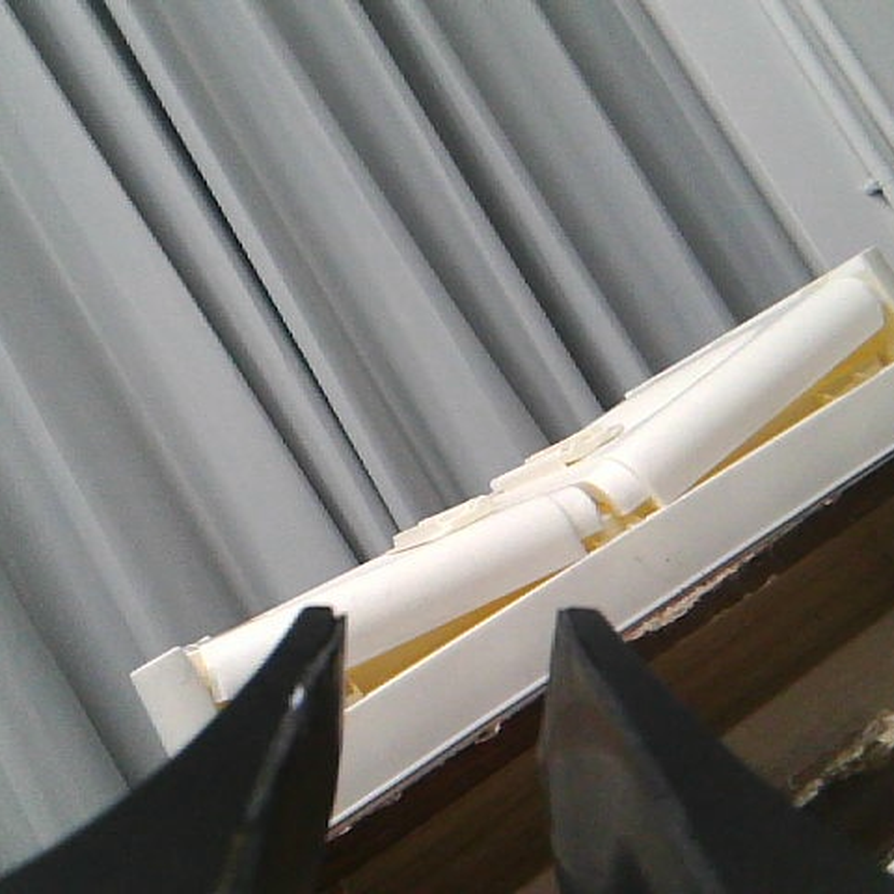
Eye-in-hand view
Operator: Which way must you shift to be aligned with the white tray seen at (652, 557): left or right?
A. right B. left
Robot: A. right
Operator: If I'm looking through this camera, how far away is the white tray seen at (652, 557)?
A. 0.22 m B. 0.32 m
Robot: B. 0.32 m
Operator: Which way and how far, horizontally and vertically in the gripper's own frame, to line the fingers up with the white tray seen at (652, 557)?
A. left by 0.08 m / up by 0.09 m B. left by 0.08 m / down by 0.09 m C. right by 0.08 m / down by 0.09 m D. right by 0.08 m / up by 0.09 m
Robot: C. right by 0.08 m / down by 0.09 m
